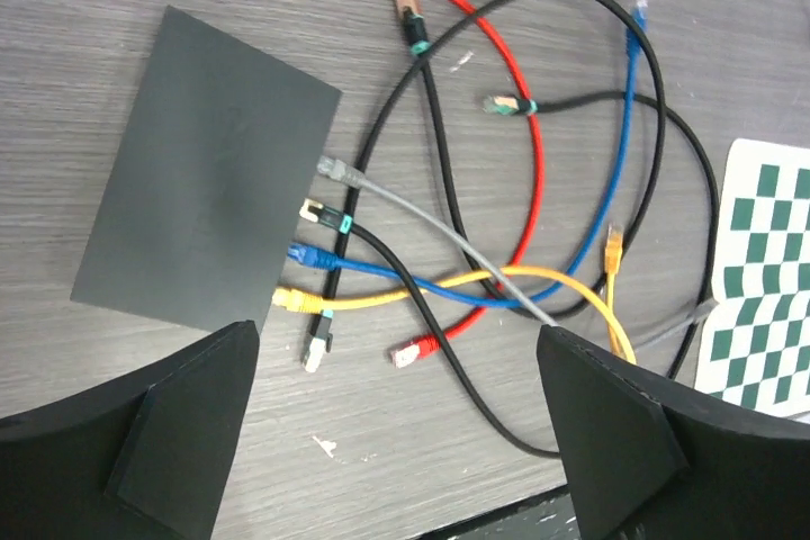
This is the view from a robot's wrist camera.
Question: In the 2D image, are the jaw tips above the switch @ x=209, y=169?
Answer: no

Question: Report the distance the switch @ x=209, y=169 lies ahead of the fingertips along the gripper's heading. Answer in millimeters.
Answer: 131

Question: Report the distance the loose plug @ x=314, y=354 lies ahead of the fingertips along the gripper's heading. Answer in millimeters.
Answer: 84

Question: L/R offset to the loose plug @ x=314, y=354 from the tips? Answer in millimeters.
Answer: left by 57

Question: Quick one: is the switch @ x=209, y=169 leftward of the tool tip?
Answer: yes

